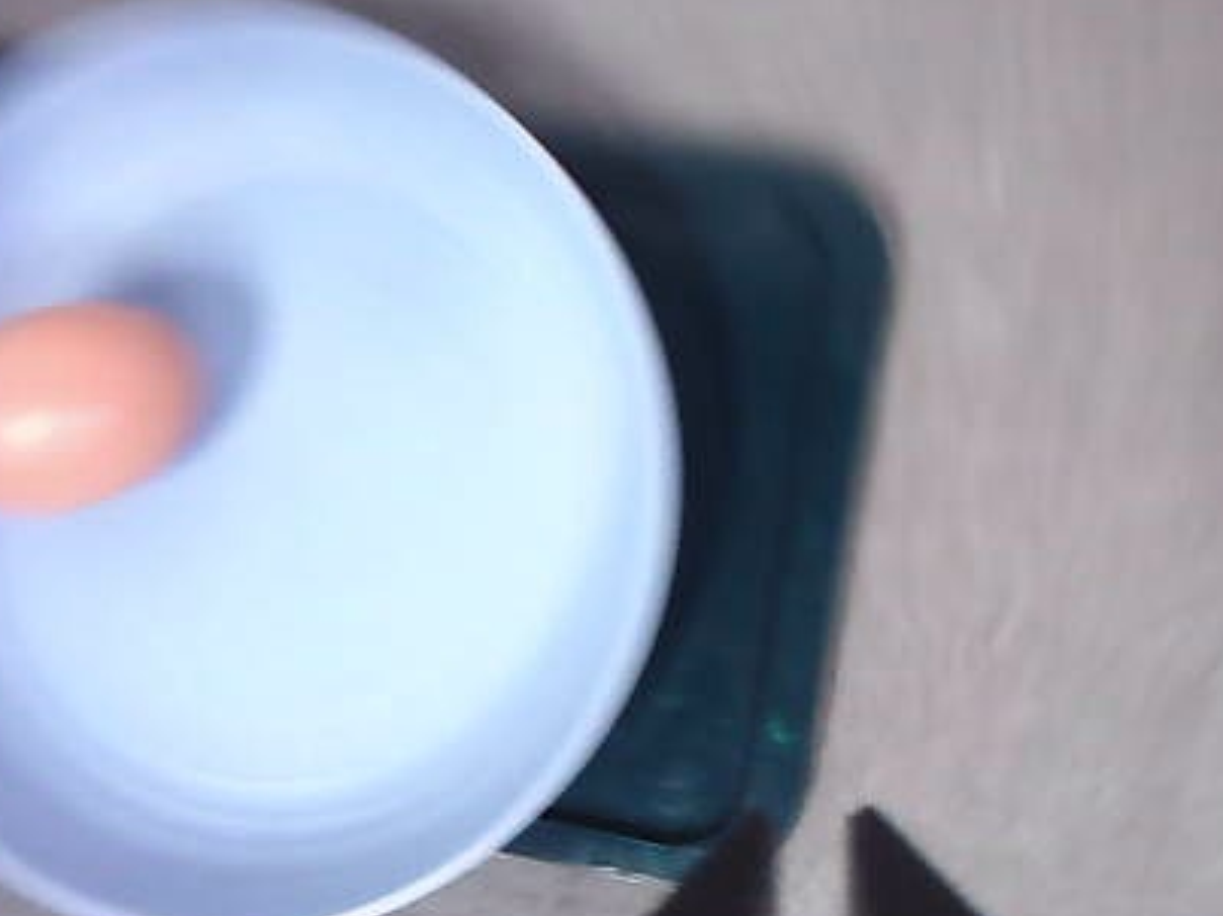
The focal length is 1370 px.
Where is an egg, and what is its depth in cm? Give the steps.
Location: (62, 404)
Edges: (26, 313), (88, 500)
Apparent span = sqrt((88 - 26)^2 + (500 - 313)^2) = 197 px
Physical span: about 3.9 cm
Distance from the camera = focal length * physical span / apparent span = 1370 * 3.9 / 197 = 27.1 cm
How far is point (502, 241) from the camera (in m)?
0.29
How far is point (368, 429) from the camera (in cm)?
30.7
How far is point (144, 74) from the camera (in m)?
0.30
